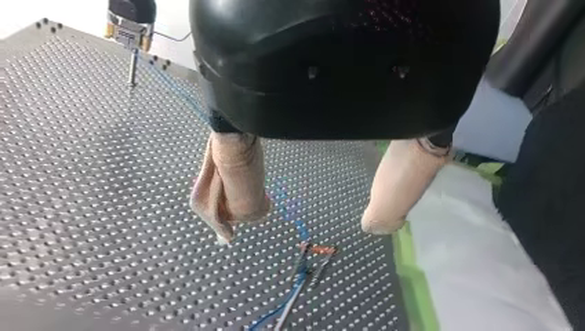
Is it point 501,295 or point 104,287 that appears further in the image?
point 501,295

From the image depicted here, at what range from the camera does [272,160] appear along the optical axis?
79.9 cm

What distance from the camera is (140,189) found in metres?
0.62

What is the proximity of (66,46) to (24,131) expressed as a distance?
31.6 cm

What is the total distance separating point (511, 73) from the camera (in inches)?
53.39

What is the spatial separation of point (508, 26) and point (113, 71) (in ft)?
4.41

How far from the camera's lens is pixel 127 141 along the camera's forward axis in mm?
703

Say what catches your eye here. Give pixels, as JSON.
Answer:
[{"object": "cable", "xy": [304, 231]}]

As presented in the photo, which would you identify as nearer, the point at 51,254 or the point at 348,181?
the point at 51,254

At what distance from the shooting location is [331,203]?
0.76m

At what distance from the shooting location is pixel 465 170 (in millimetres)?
1069

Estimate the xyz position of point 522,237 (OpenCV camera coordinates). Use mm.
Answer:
(487, 129, 911)

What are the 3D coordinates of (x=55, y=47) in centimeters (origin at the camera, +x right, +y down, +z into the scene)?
(-48.9, -26.6, 85.2)

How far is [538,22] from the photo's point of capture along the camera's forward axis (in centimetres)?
126.9

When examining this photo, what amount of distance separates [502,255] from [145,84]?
0.79 meters

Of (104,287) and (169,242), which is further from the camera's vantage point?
(169,242)

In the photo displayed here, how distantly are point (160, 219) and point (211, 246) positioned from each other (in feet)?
0.27

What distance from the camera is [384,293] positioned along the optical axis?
2.055 feet
